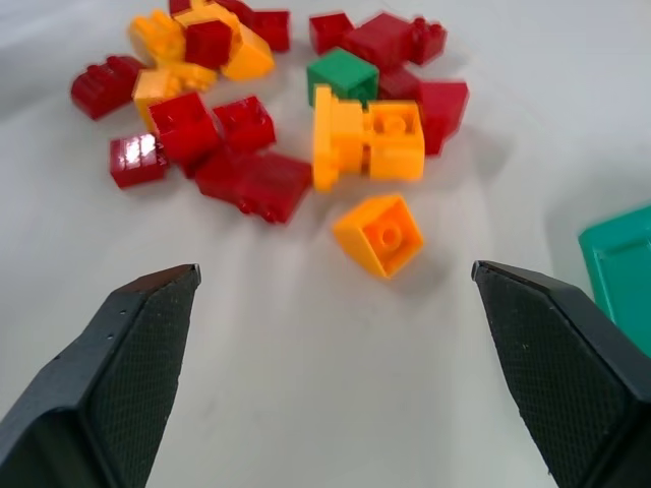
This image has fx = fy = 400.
the point at <189, 276> camera range = 9.7 cm
depth at the point at <596, 233> = 18.8 cm
distance from the point at <576, 446> to the point at <97, 361> = 7.7 cm
farther object (the point at <335, 313> | the point at <536, 315>) = the point at <335, 313>
camera depth of the point at <97, 361> = 6.0 cm
distance camera to the point at <576, 446> = 6.5 cm
distance camera to the point at <575, 452> = 6.5 cm
